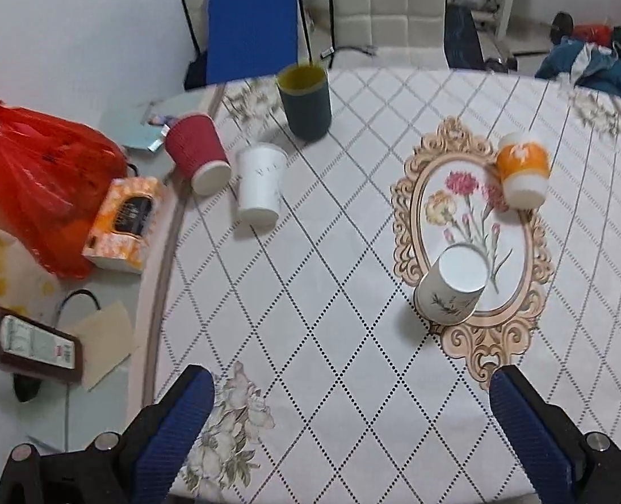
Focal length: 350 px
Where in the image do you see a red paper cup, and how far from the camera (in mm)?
196,152, 476 millimetres
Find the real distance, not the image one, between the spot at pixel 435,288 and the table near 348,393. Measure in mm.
Approximately 150 millimetres
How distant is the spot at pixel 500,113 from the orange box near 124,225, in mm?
Approximately 631 millimetres
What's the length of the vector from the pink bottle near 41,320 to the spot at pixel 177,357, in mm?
Not found
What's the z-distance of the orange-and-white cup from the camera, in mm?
Approximately 382 millimetres
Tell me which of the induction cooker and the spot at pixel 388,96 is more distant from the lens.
Not found
